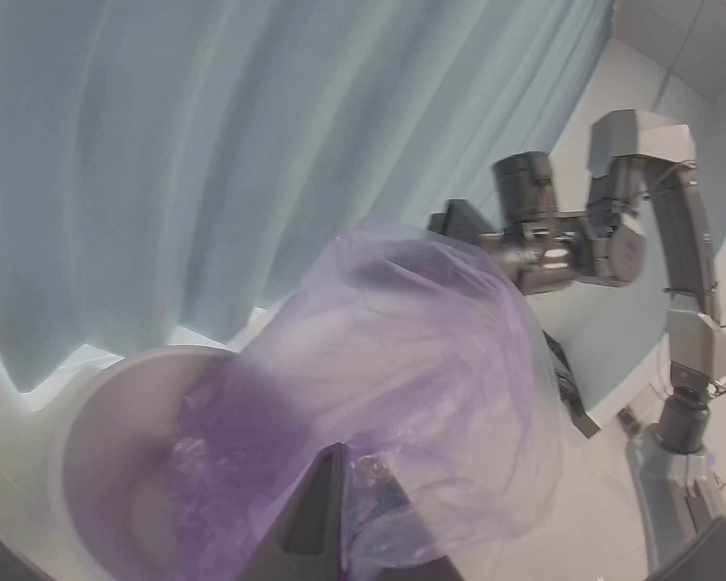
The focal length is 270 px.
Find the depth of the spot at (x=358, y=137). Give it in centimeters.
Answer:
46 cm
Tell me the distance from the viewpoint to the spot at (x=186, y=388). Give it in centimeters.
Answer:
24 cm
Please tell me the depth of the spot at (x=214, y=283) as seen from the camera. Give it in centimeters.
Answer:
41 cm
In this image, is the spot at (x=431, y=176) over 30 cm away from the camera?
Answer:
yes
